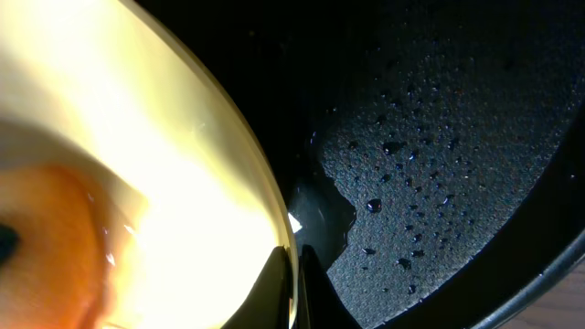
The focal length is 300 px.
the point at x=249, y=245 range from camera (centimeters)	11.3
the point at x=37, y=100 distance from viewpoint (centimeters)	9.6
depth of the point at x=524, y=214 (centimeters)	12.0
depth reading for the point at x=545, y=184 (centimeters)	11.3
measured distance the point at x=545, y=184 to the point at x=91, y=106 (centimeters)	16.6
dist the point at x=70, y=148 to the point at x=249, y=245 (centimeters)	7.3
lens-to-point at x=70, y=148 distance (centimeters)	10.4
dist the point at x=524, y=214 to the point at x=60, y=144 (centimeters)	17.9
